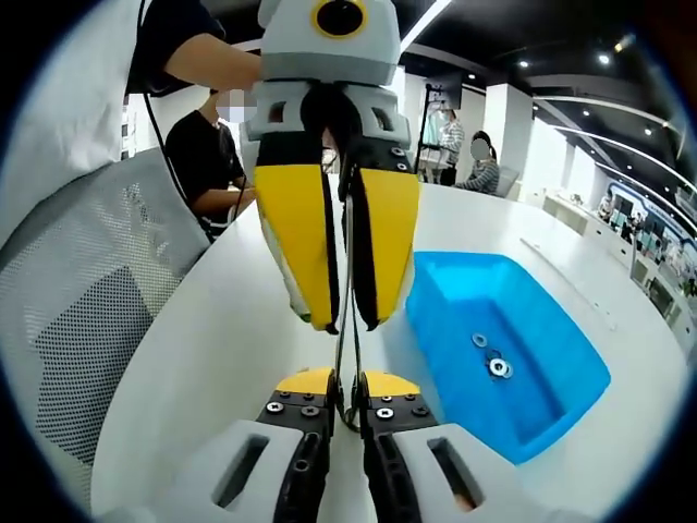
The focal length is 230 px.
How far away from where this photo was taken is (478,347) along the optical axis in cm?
15.7

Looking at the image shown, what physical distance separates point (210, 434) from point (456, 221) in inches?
19.15

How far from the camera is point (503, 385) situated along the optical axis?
0.412ft

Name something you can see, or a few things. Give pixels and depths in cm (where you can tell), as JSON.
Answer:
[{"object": "container", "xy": [523, 360], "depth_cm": 14.3}, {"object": "thin dark tweezers", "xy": [355, 350]}]

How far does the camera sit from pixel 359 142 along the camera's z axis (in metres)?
0.076

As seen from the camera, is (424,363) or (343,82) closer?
(343,82)

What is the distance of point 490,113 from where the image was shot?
297.4 centimetres

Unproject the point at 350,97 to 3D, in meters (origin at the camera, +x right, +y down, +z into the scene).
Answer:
(0.000, -0.085, 0.094)

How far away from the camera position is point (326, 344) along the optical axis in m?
0.162

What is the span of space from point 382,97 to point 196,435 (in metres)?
0.220

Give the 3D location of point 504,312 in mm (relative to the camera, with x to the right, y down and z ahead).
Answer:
(155, 46, 190)

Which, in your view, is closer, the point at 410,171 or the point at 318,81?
the point at 410,171

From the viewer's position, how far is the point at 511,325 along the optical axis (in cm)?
17.7

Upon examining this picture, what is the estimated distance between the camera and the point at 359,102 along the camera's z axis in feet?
0.304

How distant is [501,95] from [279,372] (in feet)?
15.565

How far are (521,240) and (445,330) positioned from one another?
0.414 meters

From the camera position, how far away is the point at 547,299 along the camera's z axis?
142 mm
